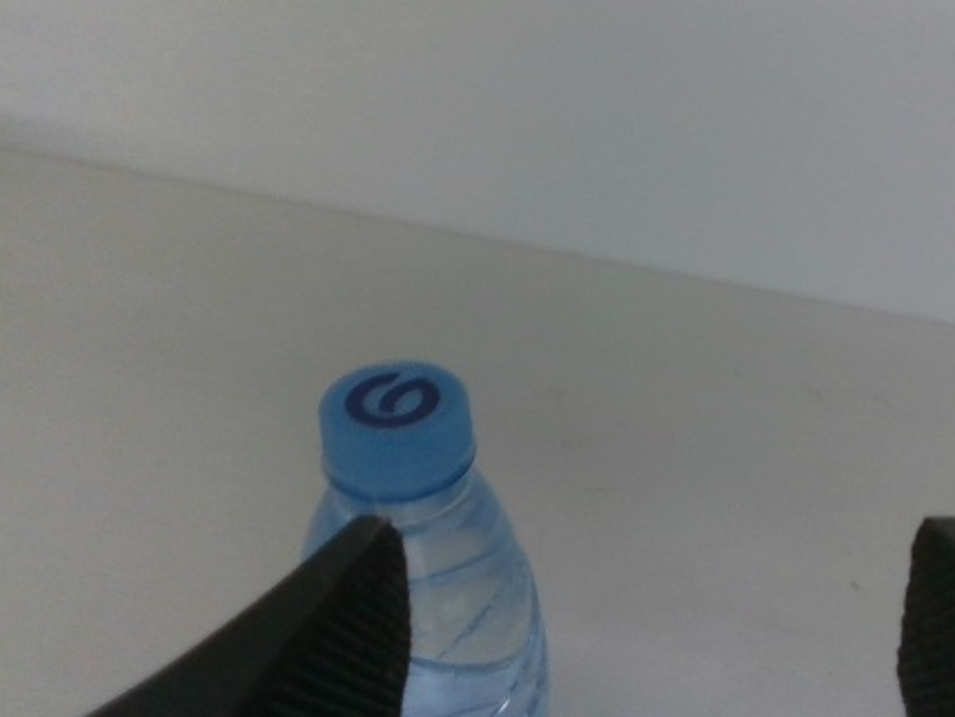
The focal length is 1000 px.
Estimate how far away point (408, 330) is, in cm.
52.9
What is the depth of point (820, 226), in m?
0.547
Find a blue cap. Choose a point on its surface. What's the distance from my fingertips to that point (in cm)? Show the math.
Where the fingertips would meet: at (657, 593), depth ≈ 11.9 cm
Blue cap: at (395, 413), depth ≈ 21.4 cm
Ahead = object depth - fingertip depth = 21.4 - 11.9 = 9.5 cm
Right of the fingertips ≈ -5.0 cm
Down from the fingertips ≈ -1.3 cm
Distance = sqrt(ahead^2 + right^2 + down^2) = sqrt(9.5^2 + (-5.0)^2 + (-1.3)^2) = 10.8 cm
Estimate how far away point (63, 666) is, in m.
0.338
